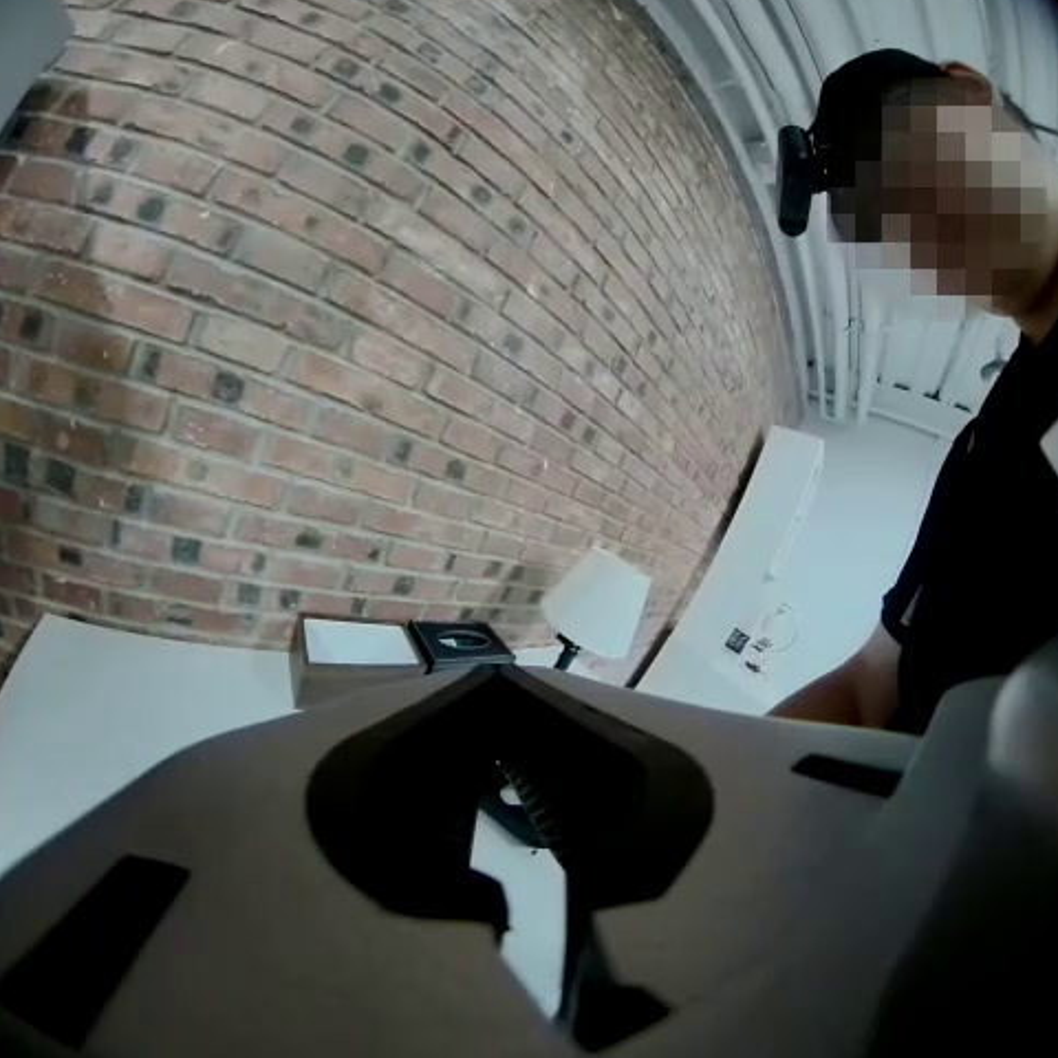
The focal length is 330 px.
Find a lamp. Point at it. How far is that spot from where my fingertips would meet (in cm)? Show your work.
Where the fingertips would meet: pixel (515, 647), depth ≈ 11.0 cm
Lamp: pixel (596, 602), depth ≈ 62.9 cm
Forward = object depth - fingertip depth = 62.9 - 11.0 = 51.9 cm
Right of the fingertips ≈ 19.8 cm
Down from the fingertips ≈ 16.2 cm
Distance = sqrt(forward^2 + right^2 + down^2) = sqrt(51.9^2 + 19.8^2 + 16.2^2) = 57.9 cm
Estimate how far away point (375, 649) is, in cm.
51.0
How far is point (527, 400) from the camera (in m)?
0.606
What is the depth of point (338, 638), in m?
0.492
